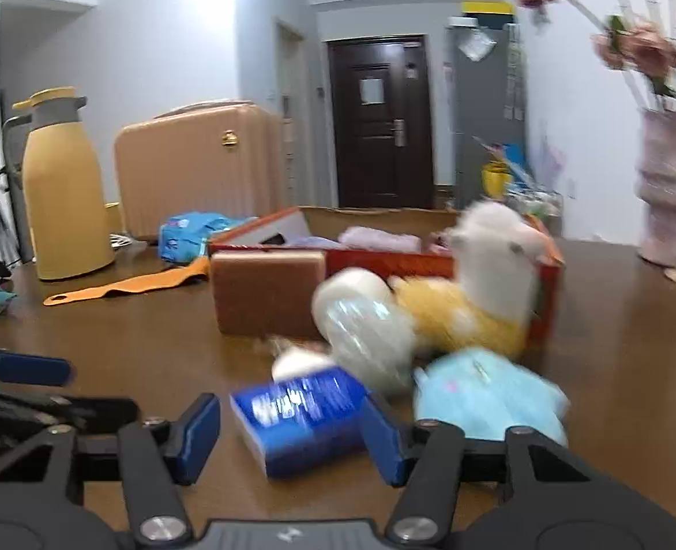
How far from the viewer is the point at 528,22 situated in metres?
2.17

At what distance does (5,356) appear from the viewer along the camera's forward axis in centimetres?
18.4

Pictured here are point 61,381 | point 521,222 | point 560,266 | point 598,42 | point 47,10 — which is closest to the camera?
point 61,381

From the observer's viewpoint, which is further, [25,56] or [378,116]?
[378,116]

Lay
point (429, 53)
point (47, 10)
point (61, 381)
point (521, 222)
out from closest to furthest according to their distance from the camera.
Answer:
point (61, 381) < point (521, 222) < point (47, 10) < point (429, 53)

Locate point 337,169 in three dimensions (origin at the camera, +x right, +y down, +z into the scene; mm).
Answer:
(10, -1213, 4875)

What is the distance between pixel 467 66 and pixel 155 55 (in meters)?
2.29

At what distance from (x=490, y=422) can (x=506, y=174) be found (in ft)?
8.74

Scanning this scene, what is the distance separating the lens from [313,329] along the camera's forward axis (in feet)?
1.16

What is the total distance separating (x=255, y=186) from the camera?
2.204ft

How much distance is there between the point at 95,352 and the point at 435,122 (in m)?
4.65

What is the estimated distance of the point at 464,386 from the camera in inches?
8.38

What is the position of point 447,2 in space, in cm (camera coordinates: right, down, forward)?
(128.8, -301.8, 395.1)

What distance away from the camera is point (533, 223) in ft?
1.54

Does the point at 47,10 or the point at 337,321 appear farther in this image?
the point at 47,10

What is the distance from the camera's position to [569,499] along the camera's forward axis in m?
0.06

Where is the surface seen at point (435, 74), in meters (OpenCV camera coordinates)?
(1.114, -2.200, 4.286)

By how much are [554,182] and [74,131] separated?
217.4 cm

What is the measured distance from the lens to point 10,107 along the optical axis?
319.4 cm

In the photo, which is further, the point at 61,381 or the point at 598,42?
the point at 598,42

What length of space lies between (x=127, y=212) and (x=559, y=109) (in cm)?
201.4

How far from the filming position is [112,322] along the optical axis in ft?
1.33

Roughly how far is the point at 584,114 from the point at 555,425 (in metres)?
1.75
